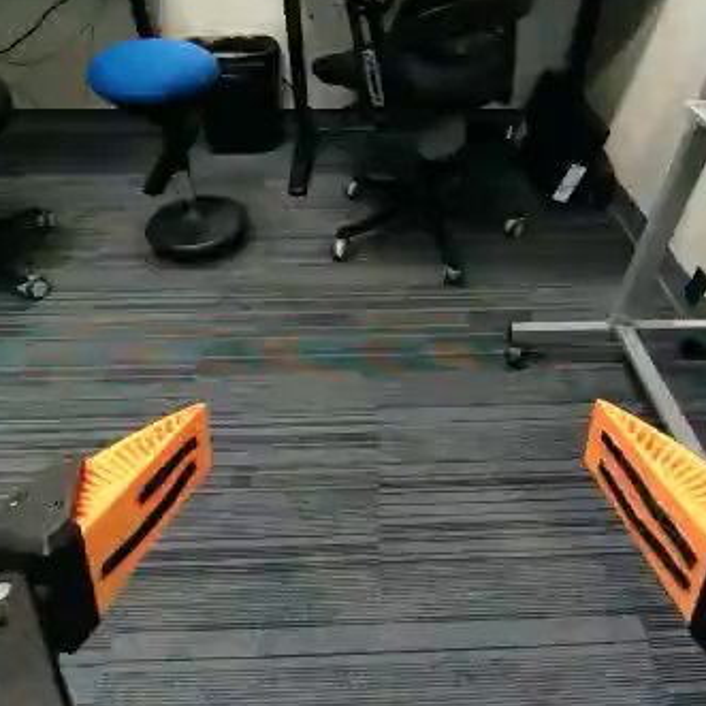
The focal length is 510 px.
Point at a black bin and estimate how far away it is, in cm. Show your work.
Position in the image: (242, 103)
Endpoints: (240, 36), (244, 151)
Size in pixels = sqrt((244 - 240)^2 + (151 - 36)^2) = 115 px
Real size ≈ 45.4 cm
Depth = focal length * real size / size in pixels = 510 * 45.4 / 115 = 201.3 cm
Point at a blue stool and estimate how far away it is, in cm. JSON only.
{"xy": [156, 77], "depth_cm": 124.5}
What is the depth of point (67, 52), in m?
2.13
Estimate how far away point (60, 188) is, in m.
1.96
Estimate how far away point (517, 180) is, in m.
2.07
